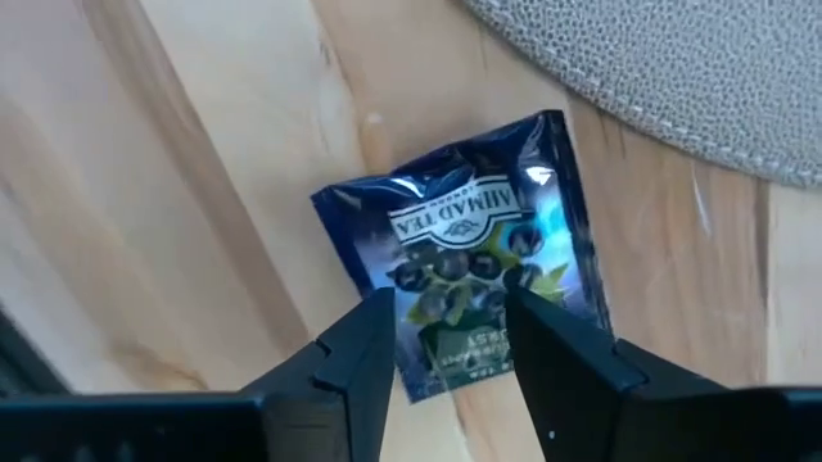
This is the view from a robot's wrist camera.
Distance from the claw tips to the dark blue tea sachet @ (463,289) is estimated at 0.4 cm.
